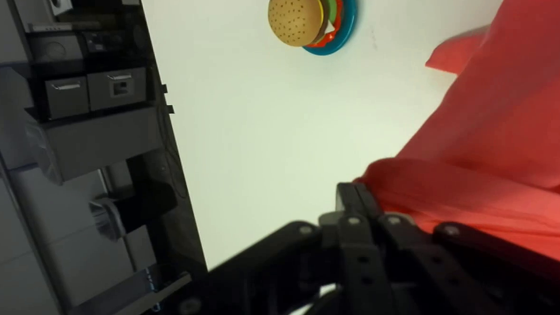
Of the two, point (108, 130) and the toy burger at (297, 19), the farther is point (108, 130).
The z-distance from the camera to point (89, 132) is 193.3 centimeters.
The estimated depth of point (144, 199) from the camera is 227.9 centimeters.
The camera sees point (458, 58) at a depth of 31.0 centimeters.
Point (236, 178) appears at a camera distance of 65.6 centimeters.
